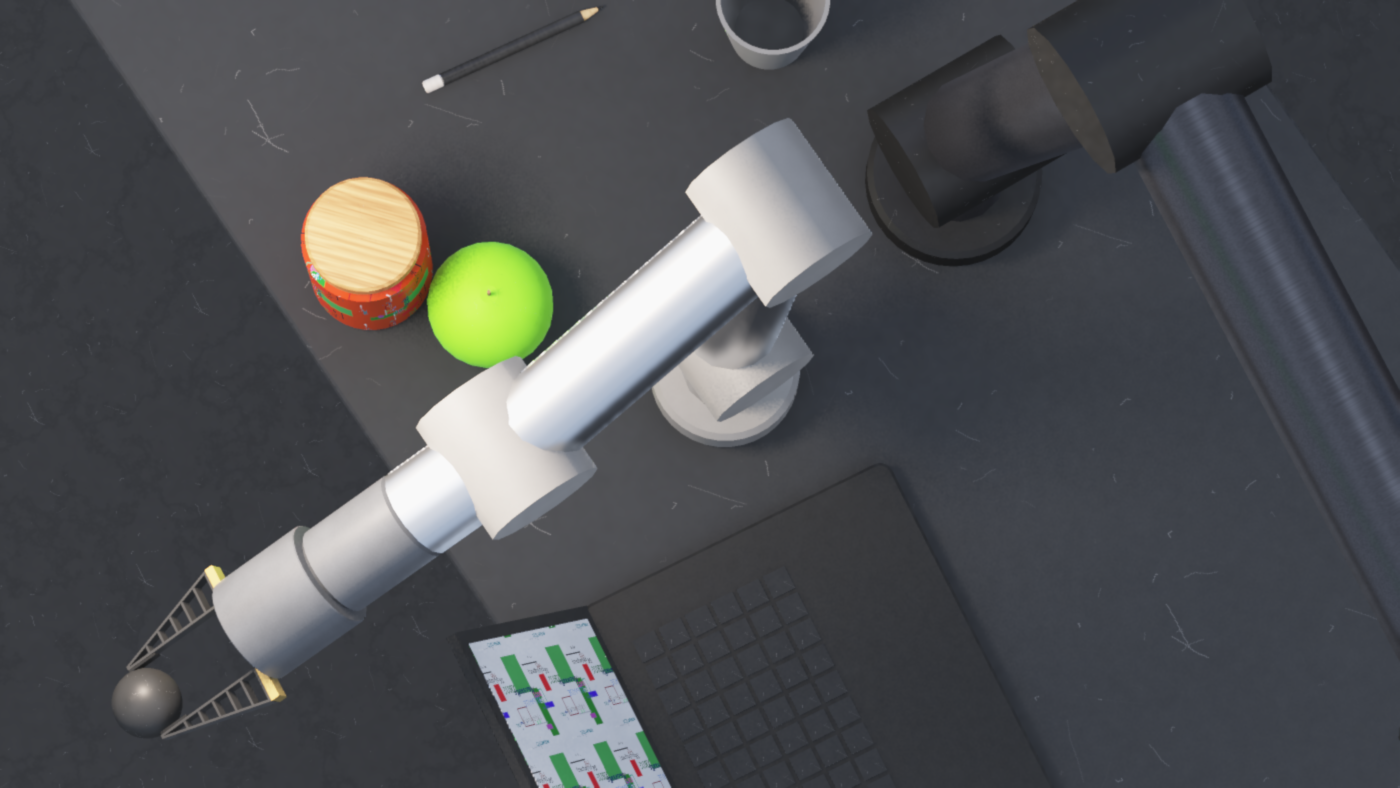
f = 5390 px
How far does the jar at pixel <367, 253> lie from the point of view of this shot in m?
3.43
How far does the ball at pixel <146, 702> lie from the point of view of this shot in m?
3.24
How far does the pen at pixel <508, 49> lie from the point of view of this shot in m?
3.58
